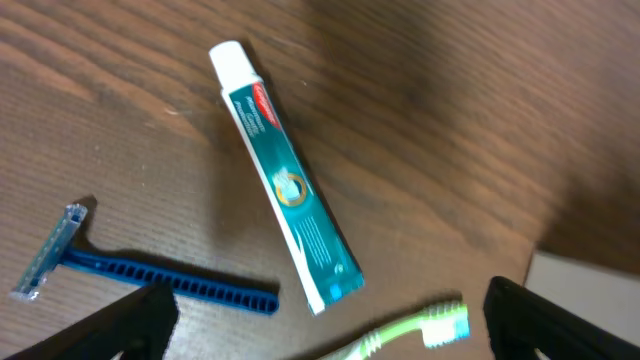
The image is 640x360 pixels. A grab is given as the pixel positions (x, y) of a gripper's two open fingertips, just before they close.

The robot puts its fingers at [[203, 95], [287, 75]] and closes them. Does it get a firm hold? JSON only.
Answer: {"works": false, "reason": "off_balance"}

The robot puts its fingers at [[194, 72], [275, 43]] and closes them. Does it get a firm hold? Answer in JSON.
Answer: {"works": false, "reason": "off_balance"}

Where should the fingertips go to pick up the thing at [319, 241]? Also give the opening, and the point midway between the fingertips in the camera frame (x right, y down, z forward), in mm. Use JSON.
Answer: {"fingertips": [[244, 196], [322, 165]], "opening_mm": 45, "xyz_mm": [-20, 0, 176]}

